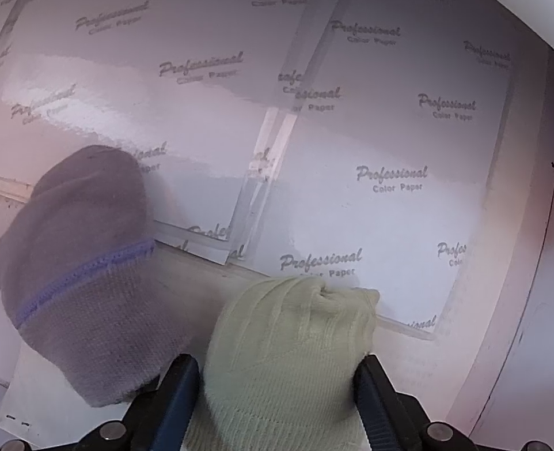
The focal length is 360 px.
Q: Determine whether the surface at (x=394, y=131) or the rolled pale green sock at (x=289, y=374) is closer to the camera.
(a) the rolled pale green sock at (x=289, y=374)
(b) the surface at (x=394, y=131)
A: (a)
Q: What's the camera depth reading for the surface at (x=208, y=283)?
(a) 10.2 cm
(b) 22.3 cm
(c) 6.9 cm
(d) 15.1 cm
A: (d)
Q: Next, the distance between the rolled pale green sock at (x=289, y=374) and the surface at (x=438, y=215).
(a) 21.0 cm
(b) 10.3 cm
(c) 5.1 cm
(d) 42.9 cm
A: (b)
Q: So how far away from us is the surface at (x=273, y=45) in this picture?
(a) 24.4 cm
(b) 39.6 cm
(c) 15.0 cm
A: (c)
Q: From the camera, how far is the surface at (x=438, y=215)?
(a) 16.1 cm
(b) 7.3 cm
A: (a)
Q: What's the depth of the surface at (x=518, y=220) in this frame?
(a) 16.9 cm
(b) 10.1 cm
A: (a)
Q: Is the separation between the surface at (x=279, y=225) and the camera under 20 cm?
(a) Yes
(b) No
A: (a)
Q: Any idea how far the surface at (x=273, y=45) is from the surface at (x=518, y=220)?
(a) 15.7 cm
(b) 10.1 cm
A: (a)
